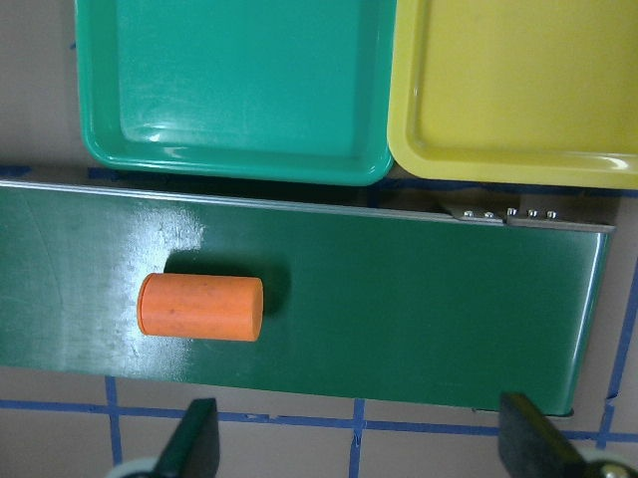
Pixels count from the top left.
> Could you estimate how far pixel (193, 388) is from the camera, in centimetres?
About 45.4 cm
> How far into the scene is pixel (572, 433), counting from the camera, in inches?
About 17.7 in
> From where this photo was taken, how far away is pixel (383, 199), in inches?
About 15.7 in
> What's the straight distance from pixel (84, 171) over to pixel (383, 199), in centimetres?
About 26.1 cm
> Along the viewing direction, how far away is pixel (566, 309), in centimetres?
About 34.1 cm
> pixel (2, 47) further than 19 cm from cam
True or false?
True
